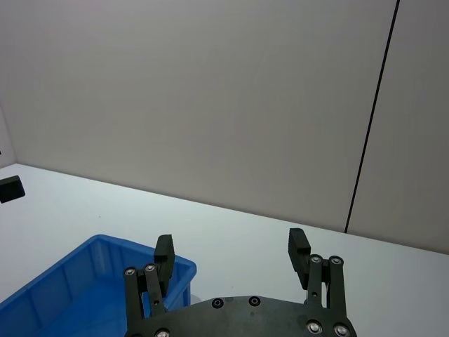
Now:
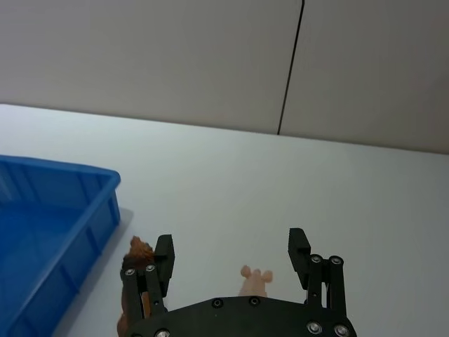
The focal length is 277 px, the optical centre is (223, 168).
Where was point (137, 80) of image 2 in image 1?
[216, 173]
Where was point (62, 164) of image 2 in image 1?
[150, 250]
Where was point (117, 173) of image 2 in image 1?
[194, 263]
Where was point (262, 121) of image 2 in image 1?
[328, 218]
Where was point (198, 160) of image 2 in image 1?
[265, 254]
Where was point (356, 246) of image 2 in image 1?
out of view
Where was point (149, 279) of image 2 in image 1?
on the gripper
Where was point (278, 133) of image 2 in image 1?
[345, 231]
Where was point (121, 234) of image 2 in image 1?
hidden
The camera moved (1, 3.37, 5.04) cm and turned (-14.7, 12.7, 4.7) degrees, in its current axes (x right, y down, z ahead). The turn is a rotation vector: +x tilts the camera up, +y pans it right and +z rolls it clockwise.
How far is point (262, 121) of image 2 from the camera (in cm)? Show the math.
Match in image 1: (328, 218)
Lens distortion: small
Corrected for the turn = (328, 218) rotated by (14.7, -12.7, -4.7) degrees = (262, 140)
Parallax in y = 140 - 121 = 19 px
Pixels from centre = 140 - 168 = -28 px
Depth = (focal length * move down - pixels from centre * move ahead) / parallax = (277 * 3.37 - (-28) * 5.04) / 19 = (933.49 - (-141.12)) / 19 = 1074.61 / 19 = 56.6 cm
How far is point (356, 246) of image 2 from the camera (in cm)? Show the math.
Match in image 1: out of view, so can't triangulate
Estimated depth ≈ 34.9 cm
